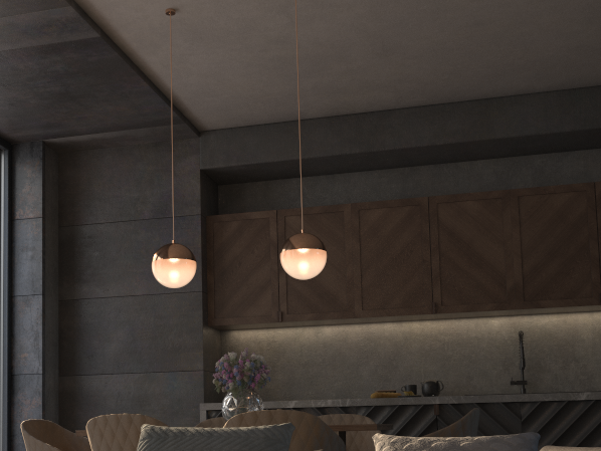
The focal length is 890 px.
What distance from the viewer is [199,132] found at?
6962mm

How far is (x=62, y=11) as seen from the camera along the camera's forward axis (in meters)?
4.85

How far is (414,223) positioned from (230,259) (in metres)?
1.41

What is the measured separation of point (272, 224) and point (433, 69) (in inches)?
65.5

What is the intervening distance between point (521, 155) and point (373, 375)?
1.98 metres

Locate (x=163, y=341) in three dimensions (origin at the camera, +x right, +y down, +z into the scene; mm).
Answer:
(-1042, 874, 6659)

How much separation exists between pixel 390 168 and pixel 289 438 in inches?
179

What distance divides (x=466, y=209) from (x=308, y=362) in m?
1.66

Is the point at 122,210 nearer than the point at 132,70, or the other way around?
the point at 132,70

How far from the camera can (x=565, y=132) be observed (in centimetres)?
643

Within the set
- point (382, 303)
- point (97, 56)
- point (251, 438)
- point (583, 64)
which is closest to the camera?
point (251, 438)

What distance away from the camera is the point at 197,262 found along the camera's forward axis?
674cm

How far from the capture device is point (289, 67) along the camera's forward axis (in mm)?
5872

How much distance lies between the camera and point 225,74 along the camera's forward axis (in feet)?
19.4

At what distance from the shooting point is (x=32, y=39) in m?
5.16

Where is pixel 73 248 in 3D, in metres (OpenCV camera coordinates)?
(-1.80, 0.18, 6.97)

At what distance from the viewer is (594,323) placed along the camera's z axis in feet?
21.5

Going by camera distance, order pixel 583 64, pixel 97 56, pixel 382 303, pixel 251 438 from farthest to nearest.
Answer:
pixel 382 303 > pixel 583 64 > pixel 97 56 > pixel 251 438

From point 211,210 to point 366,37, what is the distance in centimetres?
218

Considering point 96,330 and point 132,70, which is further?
point 96,330

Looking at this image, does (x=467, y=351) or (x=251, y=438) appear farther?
(x=467, y=351)

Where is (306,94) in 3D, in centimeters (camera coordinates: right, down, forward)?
(3, -90, 634)

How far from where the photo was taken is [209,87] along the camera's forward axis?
20.1 feet
